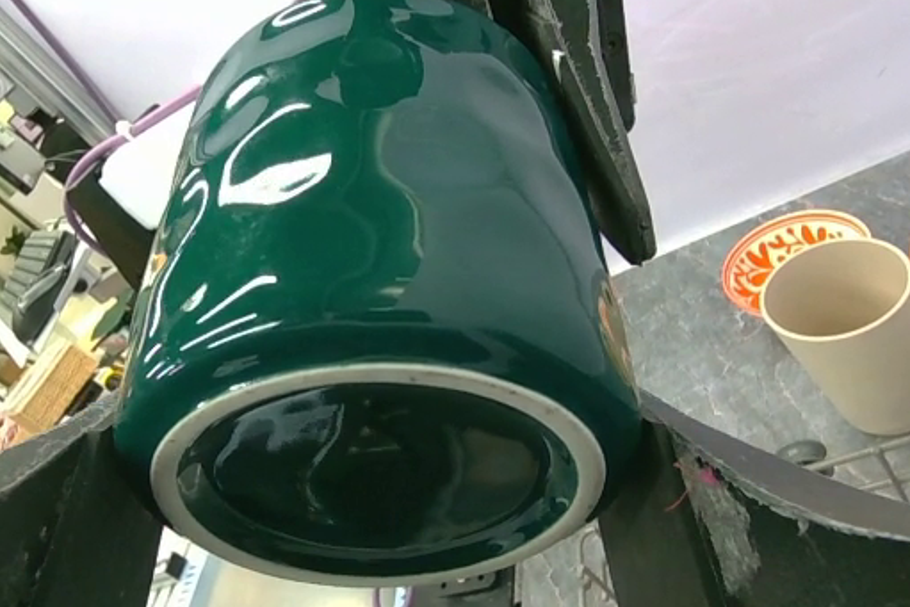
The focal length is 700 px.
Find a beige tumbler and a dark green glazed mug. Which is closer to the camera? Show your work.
Beige tumbler: at (841, 301), depth ≈ 48.7 cm
Dark green glazed mug: at (378, 390), depth ≈ 9.5 cm
Compare the depths: 9.5 < 48.7
Closer: dark green glazed mug
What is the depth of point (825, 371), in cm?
45.2
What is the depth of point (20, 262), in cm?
93.4
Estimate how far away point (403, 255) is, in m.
0.090
